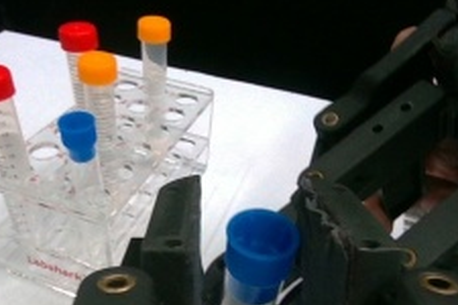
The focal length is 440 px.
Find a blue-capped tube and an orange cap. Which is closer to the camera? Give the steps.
Blue-capped tube: at (261, 232), depth ≈ 10.3 cm
Orange cap: at (96, 62), depth ≈ 23.3 cm
Compare the depths: 10.3 < 23.3
Closer to the camera: blue-capped tube
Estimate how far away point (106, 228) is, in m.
0.219
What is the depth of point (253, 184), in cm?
36.1
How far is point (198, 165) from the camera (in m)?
0.365
